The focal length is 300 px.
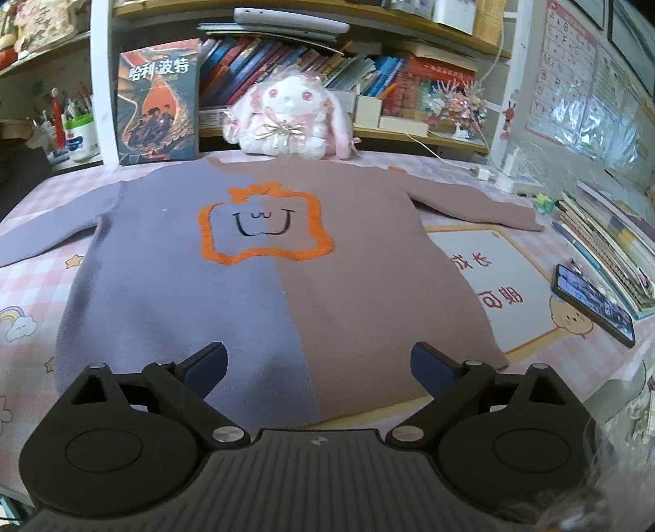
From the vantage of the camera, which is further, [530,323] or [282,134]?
[282,134]

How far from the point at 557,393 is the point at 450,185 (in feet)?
1.583

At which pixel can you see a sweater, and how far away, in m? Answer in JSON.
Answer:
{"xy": [282, 287], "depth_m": 0.254}

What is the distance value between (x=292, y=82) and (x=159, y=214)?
32.3 centimetres

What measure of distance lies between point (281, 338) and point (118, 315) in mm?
138

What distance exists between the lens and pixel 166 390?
0.070m

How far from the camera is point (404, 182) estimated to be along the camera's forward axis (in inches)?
17.80

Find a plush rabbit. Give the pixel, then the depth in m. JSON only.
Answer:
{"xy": [286, 119], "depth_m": 0.479}

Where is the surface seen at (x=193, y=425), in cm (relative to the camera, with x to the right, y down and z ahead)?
(-2.8, 3.4, 5.8)

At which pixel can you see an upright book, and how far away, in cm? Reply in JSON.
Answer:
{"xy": [157, 107], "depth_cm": 43.4}

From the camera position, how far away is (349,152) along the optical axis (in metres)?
0.527

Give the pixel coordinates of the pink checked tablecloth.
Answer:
(36, 287)

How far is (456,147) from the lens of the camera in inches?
26.68

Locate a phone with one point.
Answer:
(593, 302)

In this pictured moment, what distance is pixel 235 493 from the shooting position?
0.129 feet

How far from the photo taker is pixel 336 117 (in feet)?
1.611

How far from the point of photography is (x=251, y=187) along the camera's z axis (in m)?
0.391

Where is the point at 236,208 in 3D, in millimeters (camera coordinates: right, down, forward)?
(-96, -75, 346)

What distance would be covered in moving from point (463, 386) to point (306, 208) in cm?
30.8

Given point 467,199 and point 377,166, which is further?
point 377,166

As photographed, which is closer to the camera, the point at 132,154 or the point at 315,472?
the point at 315,472

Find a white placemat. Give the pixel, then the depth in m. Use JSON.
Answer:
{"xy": [500, 278], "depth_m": 0.310}

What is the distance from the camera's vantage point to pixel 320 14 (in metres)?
0.483
